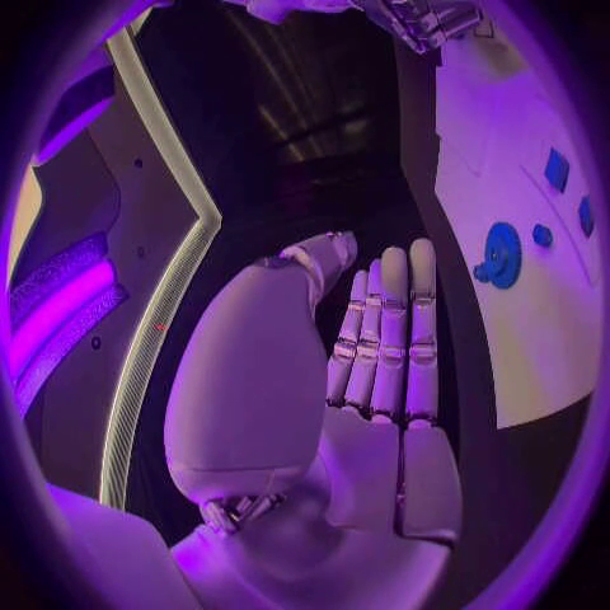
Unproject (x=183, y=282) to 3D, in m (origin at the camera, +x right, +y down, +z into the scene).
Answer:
(-1.072, -0.152, 1.268)

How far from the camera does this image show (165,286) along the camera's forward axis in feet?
3.79

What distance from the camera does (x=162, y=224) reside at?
3.685 ft

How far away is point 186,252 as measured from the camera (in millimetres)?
1268

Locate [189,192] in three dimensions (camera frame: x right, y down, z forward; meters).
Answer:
(-1.089, -0.838, 1.255)

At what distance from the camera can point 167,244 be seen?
3.844 ft

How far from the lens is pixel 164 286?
3.764 feet

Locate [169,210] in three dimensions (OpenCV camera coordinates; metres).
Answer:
(-1.229, -0.678, 1.162)

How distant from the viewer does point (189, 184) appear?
1239 millimetres

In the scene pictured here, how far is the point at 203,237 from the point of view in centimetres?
137.8

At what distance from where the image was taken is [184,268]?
49.93 inches

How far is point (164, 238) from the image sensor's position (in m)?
1.15
